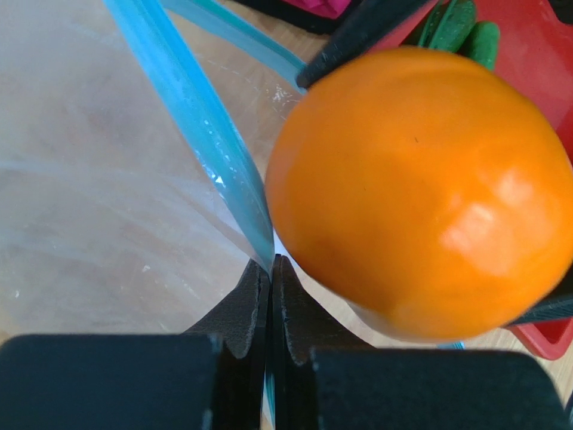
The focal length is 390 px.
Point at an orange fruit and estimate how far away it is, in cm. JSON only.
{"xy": [423, 193], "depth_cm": 8.9}
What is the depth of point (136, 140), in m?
0.296
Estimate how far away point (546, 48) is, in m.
0.435
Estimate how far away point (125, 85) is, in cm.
29.5
